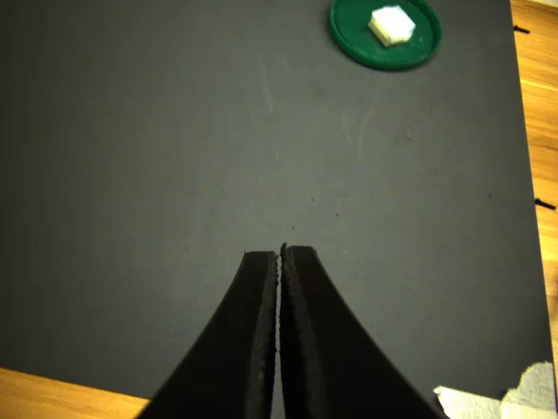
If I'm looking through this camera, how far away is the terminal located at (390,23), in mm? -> about 426 mm
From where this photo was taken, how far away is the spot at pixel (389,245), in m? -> about 0.345 m
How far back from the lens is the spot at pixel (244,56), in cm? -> about 40.7 cm
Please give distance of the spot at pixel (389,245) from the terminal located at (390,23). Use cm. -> about 17.8 cm
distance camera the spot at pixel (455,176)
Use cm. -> about 37.3 cm
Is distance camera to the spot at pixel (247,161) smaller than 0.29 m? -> no
